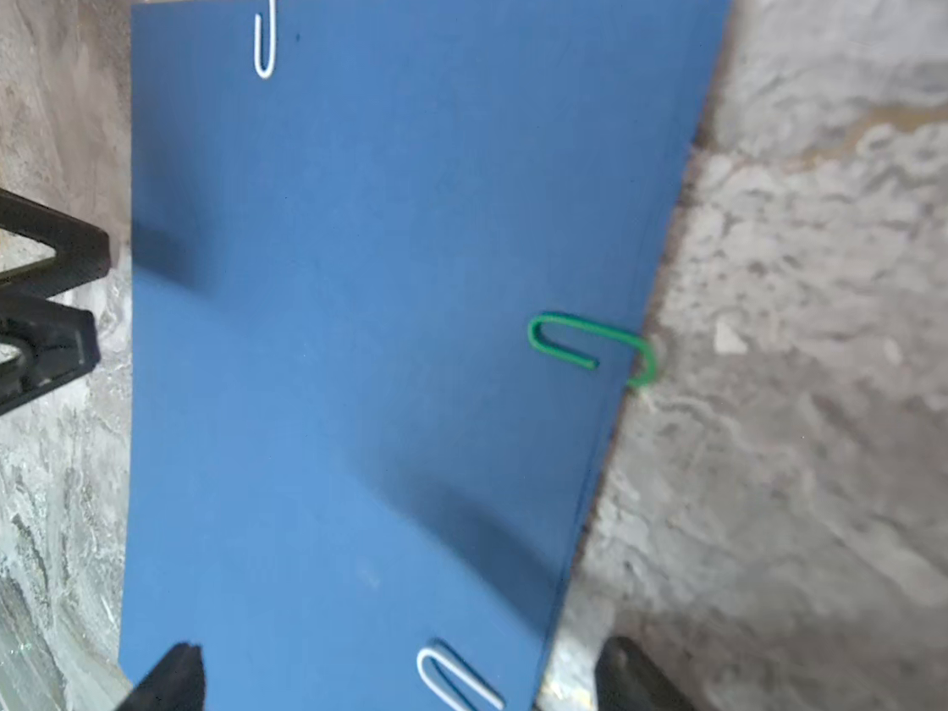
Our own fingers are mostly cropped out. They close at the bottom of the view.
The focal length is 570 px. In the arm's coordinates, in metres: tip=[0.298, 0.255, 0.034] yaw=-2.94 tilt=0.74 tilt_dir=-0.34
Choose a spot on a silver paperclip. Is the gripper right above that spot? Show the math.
Silver paperclip: pixel (429, 653)
Spot straight below the gripper: (481, 612)
Gap right in the picture ≈ -0.013 m
Gap up in the picture ≈ -0.013 m
Picture right, in the arm's axes = (cos(yaw), sin(yaw)) = (cos(-2.94), sin(-2.94)) = (-0.980, -0.200)
Picture up, in the arm's axes = (-sin(yaw), cos(yaw)) = (0.200, -0.980)
Move = gap right · picture right + gap up · picture up = -0.013 · (-0.980, -0.200) + (-0.013) · (0.200, -0.980) = (0.010, 0.015) m
Goal = tip + move = (0.298, 0.255) + (0.010, 0.015) = (0.308, 0.270) m
Length of the move = √(0.010² + 0.015²) = 0.018 m
Lined up (within 0.02 m)? 0.018 < 0.02, so yes
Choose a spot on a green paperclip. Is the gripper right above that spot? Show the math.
Green paperclip: pixel (581, 361)
Spot straight below the gripper: (481, 612)
Gap right in the picture ≈ 0.019 m
Gap up in the picture ≈ 0.049 m
Picture right, in the arm's axes = (cos(yaw), sin(yaw)) = (cos(-2.94), sin(-2.94)) = (-0.980, -0.200)
Picture up, in the arm's axes = (-sin(yaw), cos(yaw)) = (0.200, -0.980)
Move = gap right · picture right + gap up · picture up = 0.019 · (-0.980, -0.200) + 0.049 · (0.200, -0.980) = (-0.009, -0.052) m
Goal = tip + move = (0.298, 0.255) + (-0.009, -0.052) = (0.289, 0.203) m
Length of the move = √((-0.009)² + (-0.052)²) = 0.053 m
Lined up (within 0.02 m)? 0.053 ≥ 0.02, so no
